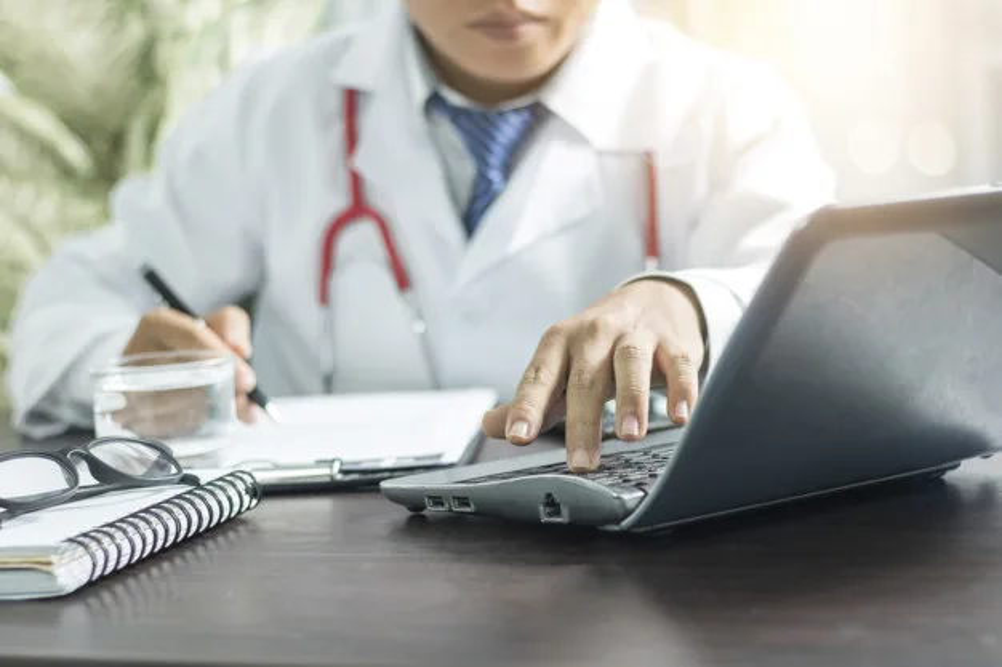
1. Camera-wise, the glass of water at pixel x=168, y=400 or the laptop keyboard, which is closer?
laptop keyboard
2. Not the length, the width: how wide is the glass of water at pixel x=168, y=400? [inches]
3.1
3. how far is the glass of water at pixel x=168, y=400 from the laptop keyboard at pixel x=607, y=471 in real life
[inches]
11.8
